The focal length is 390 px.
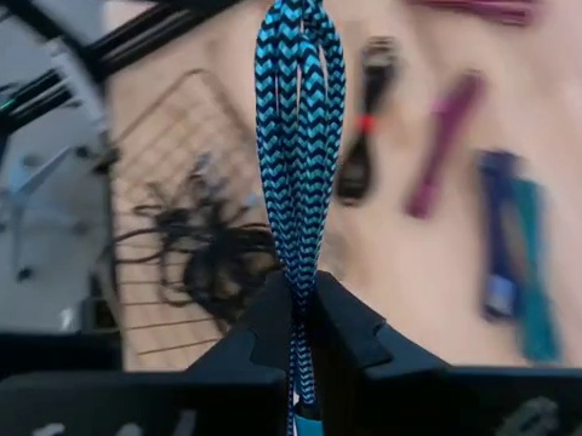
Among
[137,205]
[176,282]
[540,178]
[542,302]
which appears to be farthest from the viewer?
[137,205]

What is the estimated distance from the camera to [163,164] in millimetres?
575

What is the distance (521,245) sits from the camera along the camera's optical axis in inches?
14.99

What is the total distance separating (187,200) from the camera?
21.20 inches

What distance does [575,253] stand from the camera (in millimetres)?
370

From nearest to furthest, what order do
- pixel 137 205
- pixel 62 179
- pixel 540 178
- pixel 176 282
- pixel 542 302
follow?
1. pixel 542 302
2. pixel 540 178
3. pixel 176 282
4. pixel 137 205
5. pixel 62 179

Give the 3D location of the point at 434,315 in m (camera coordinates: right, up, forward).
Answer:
(0.138, -0.095, 0.393)

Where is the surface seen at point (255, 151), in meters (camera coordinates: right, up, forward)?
(-0.048, 0.086, 0.519)

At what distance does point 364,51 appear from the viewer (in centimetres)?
48.3

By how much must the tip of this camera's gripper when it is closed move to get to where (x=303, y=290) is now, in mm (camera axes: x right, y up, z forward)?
(1, 3, -15)

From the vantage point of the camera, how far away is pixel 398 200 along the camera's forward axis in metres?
0.436

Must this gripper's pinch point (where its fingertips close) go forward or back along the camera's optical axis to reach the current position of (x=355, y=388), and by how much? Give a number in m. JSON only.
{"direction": "back", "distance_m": 0.045}

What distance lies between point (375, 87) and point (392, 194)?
0.130 m

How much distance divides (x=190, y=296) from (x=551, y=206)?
38.8 cm

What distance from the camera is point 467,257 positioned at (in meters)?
0.399

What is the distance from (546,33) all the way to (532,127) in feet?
0.357

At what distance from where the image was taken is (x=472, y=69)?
0.450 m

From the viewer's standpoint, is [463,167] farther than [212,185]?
No

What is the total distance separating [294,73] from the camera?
80 mm

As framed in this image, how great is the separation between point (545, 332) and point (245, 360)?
1.231 feet

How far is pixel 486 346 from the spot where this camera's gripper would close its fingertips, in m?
0.331

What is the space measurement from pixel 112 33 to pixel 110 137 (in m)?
0.199

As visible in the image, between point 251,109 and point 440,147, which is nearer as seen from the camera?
point 440,147

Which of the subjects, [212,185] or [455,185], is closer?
[455,185]

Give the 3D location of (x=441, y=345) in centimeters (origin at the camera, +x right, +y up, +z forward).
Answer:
(14.2, -12.1, 38.4)

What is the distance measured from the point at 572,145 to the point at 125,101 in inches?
24.10

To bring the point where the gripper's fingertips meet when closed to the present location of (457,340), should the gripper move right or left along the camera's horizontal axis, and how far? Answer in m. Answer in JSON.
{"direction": "right", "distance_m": 0.153}
